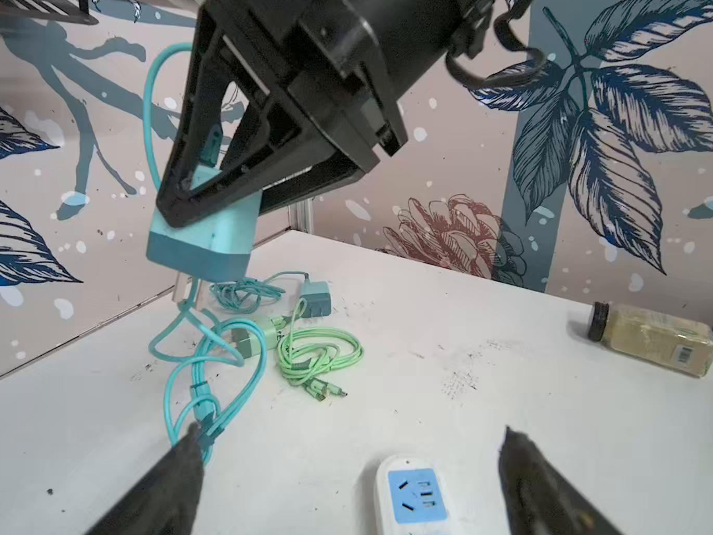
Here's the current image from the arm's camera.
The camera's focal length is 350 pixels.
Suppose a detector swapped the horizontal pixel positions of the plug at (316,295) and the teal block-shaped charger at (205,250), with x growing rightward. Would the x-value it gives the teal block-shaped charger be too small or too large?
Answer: too large
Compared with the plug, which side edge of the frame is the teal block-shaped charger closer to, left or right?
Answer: left
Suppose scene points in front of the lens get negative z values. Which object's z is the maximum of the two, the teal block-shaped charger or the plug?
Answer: the teal block-shaped charger
